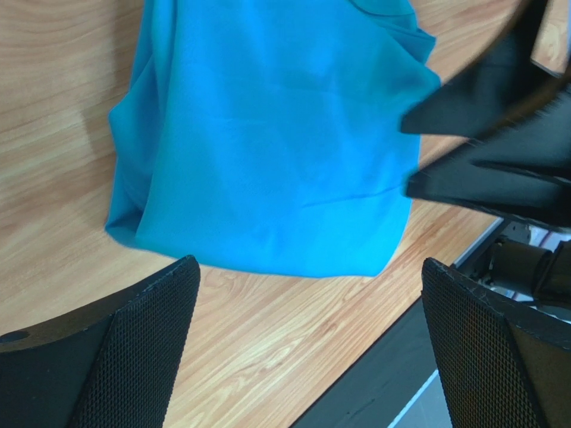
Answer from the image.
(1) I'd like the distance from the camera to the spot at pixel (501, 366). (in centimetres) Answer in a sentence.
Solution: I'd say 8.3 cm.
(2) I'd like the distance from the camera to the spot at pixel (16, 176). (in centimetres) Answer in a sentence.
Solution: I'd say 19.0 cm.
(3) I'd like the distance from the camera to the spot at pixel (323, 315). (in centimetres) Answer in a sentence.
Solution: I'd say 33.5 cm.
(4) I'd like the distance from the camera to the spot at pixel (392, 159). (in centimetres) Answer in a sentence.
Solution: I'd say 29.2 cm.
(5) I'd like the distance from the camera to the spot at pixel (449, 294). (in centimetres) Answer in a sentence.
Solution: I'd say 11.6 cm.
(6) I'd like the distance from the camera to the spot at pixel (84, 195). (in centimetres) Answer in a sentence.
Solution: I'd say 20.8 cm.
